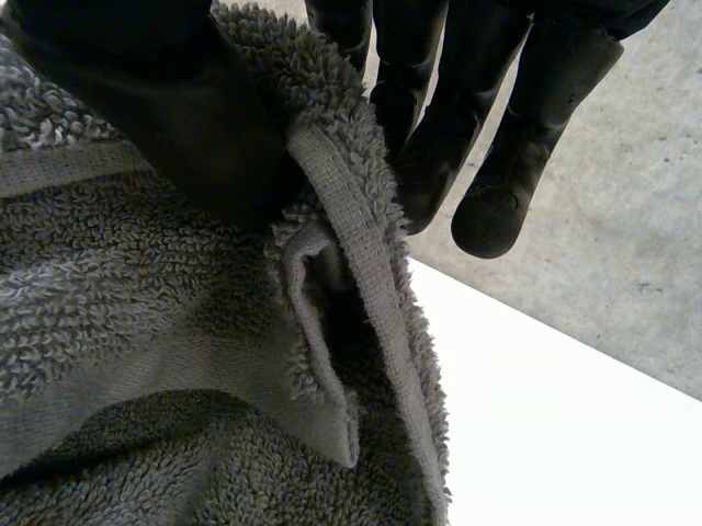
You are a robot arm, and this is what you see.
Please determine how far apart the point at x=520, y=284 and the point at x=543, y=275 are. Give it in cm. 3.4 cm
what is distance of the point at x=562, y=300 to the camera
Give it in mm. 614 mm
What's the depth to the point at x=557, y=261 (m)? 0.609 m
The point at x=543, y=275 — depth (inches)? 24.4 in
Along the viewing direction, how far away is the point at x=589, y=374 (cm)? 51.9 cm
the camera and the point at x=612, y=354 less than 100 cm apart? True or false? True
